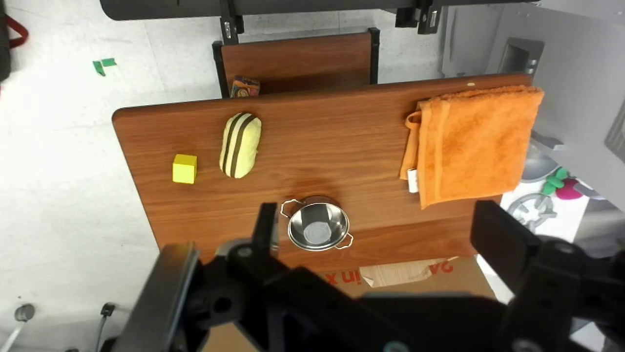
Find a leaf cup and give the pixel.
No leaf cup in view, so I can't say.
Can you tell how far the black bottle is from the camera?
I can't spot any black bottle.
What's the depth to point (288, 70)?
Depth: 109.2cm.
